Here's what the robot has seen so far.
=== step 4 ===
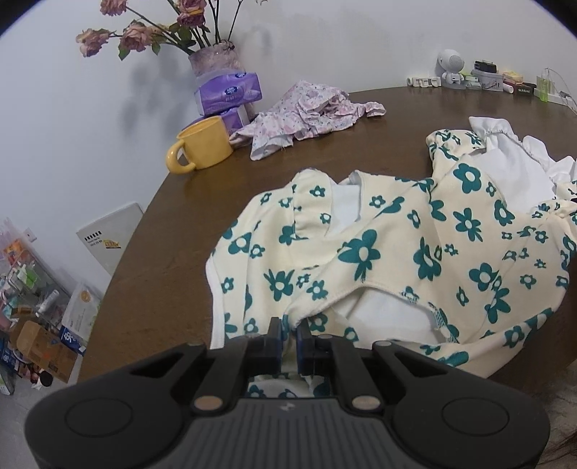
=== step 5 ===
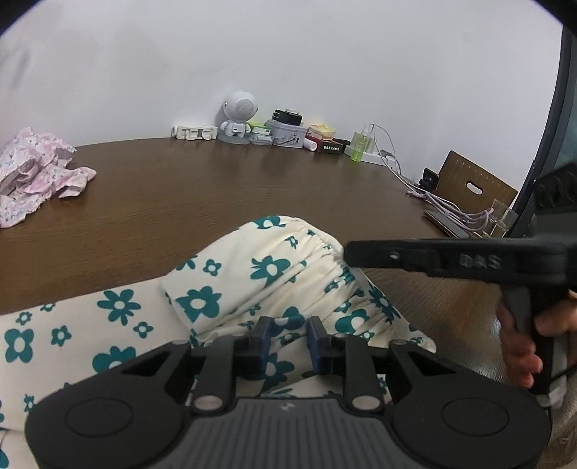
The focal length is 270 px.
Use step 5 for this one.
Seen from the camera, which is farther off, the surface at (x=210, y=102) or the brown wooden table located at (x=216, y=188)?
The surface at (x=210, y=102)

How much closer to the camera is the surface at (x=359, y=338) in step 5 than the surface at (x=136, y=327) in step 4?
5.4 in

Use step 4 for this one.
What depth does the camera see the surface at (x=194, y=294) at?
10.0 in

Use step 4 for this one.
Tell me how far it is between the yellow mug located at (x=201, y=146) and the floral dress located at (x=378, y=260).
16.2 in

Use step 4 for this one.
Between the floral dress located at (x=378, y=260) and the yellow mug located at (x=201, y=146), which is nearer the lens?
The floral dress

